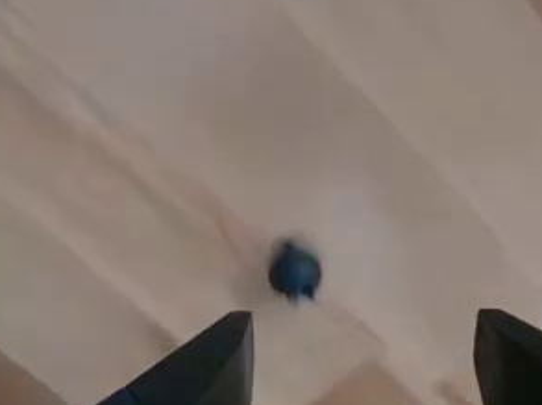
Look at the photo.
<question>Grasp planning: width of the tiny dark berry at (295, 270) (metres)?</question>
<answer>0.015</answer>
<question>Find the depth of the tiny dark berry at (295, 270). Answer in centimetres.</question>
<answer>16.6</answer>
